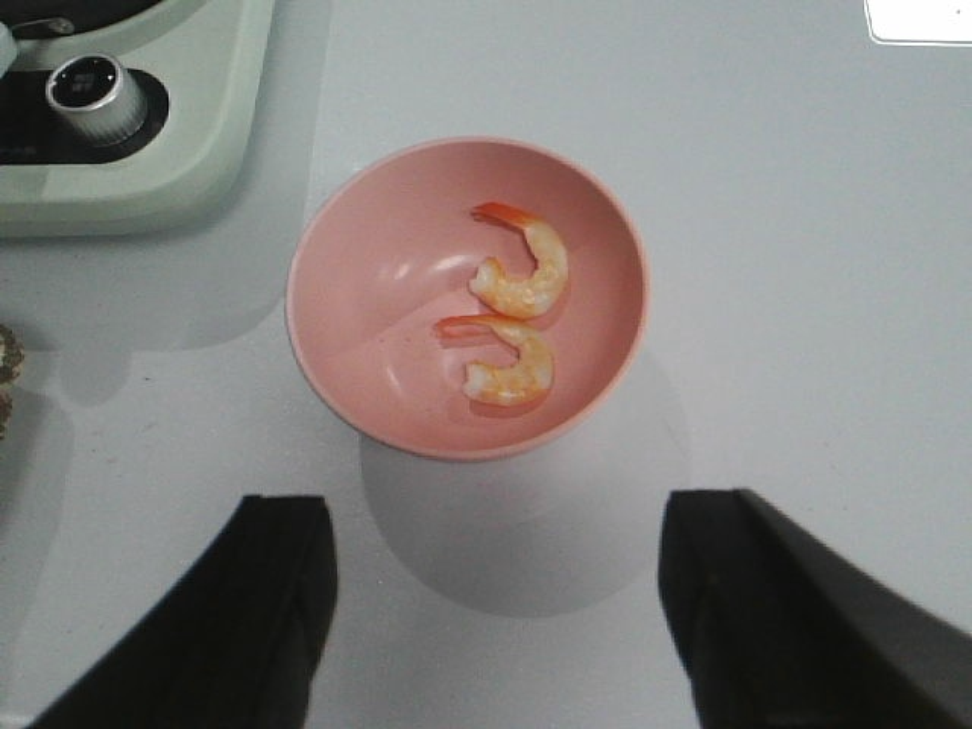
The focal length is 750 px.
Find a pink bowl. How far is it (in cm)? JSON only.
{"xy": [389, 254], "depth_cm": 32.1}
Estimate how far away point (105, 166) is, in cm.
30.8
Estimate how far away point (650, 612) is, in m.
0.28
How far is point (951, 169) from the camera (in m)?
0.36
